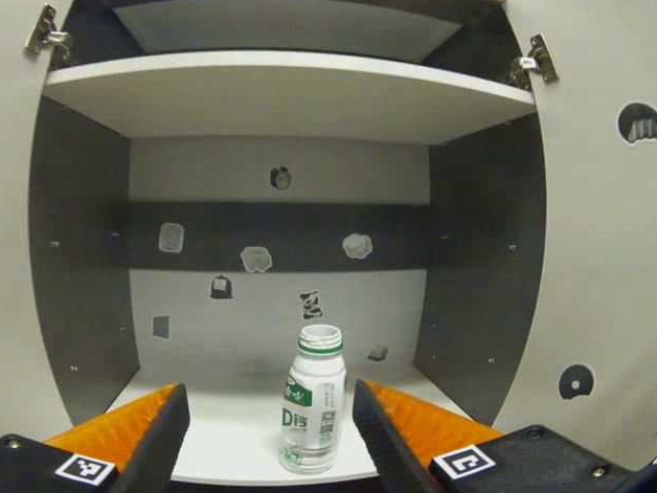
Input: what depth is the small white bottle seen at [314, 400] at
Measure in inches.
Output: 10.4 inches
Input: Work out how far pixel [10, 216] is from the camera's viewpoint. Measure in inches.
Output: 6.4 inches
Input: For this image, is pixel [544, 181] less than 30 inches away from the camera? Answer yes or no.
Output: Yes
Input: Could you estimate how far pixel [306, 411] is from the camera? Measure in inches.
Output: 10.5 inches
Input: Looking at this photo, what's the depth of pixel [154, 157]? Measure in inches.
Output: 17.5 inches
